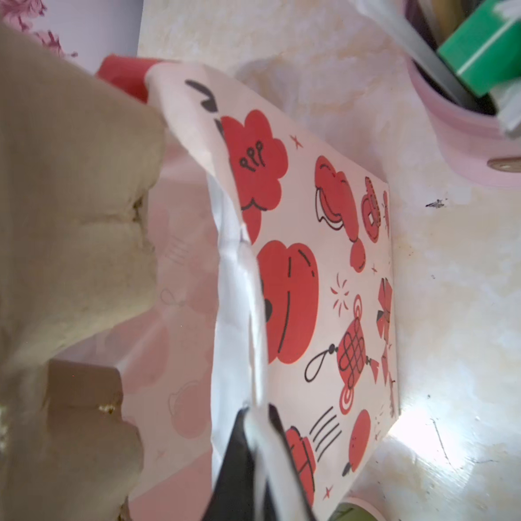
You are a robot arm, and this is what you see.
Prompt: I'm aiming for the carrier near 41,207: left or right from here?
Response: Left.

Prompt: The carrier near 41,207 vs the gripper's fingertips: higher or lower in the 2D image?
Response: Higher.

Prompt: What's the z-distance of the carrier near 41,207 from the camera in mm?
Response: 66 mm.

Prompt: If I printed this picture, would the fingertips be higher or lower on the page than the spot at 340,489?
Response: Higher.

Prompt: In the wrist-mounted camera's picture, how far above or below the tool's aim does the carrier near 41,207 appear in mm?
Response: Up: 66 mm.

